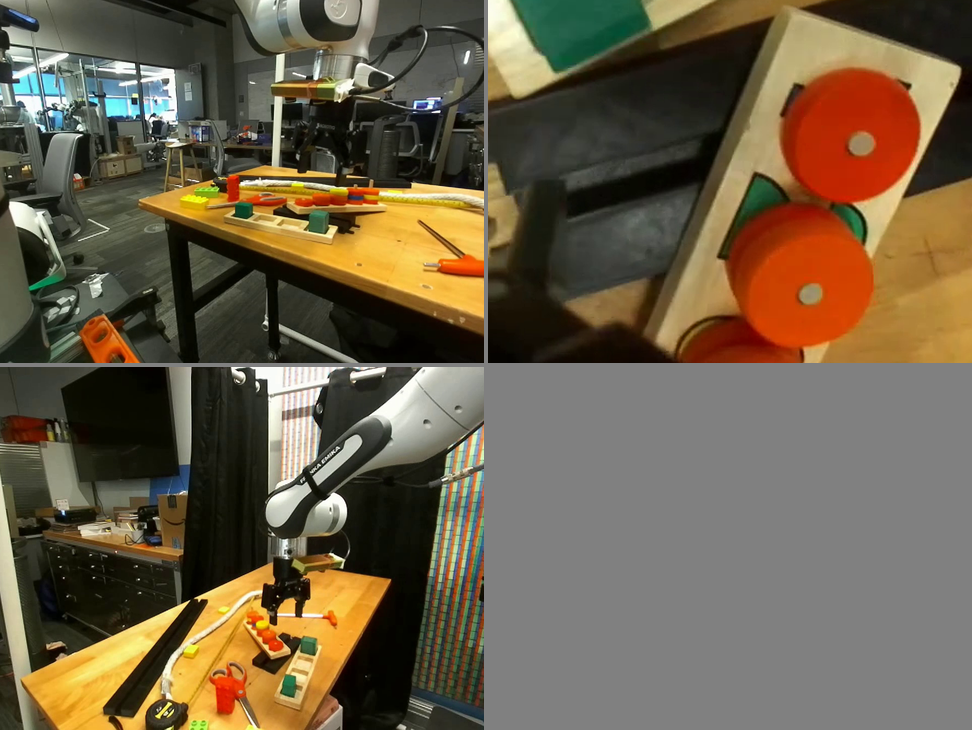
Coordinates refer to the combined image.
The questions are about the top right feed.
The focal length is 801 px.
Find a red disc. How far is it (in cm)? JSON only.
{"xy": [844, 126], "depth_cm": 20.9}
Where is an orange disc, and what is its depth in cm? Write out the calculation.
Pixel: (802, 275)
Edges: (766, 209), (831, 340)
Apparent size = sqrt((831 - 766)**2 + (340 - 209)**2) = 146 px
Physical size ~ 4.0 cm
Depth = focal length * physical size / apparent size = 801 * 4.0 / 146 = 21.9 cm
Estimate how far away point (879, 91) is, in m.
0.209
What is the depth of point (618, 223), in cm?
23.6
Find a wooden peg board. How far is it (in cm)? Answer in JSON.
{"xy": [826, 46], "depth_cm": 21.4}
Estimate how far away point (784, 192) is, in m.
0.225
